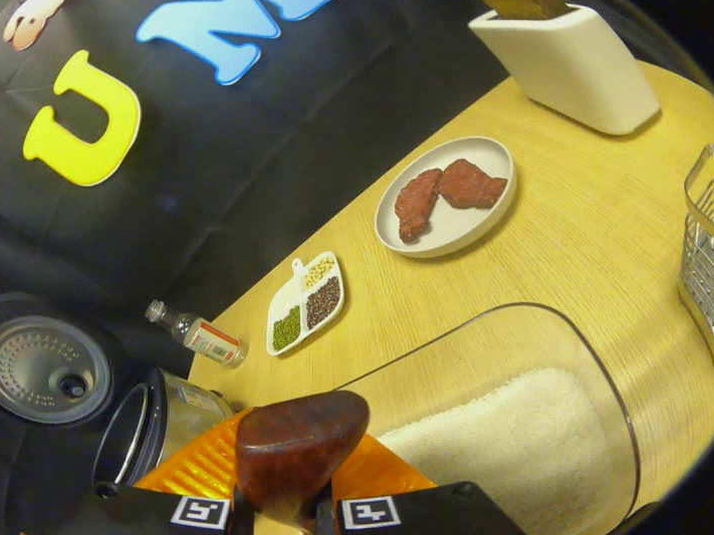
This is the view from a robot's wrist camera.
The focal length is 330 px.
The wooden spoon seen at column 297, row 445 and the small bottle seen at column 198, row 335 are 47cm apart.
The spot at pixel column 186, row 195 appears at a camera distance of 56cm.
Depth comparison of the spot at pixel column 44, row 227 and the wooden spoon seen at column 297, row 445: the farther is the spot at pixel column 44, row 227.
From where the picture was taken, the small bottle seen at column 198, row 335 is about 46cm away.
Of the two, the spot at pixel column 449, row 117 and the spot at pixel column 439, row 406, the one nearest the camera is the spot at pixel column 439, row 406.
The direct distance between the spot at pixel column 489, row 219 and the spot at pixel column 449, row 117 works out to 40cm.
The spot at pixel column 489, row 219 lies at roughly 31cm from the camera.
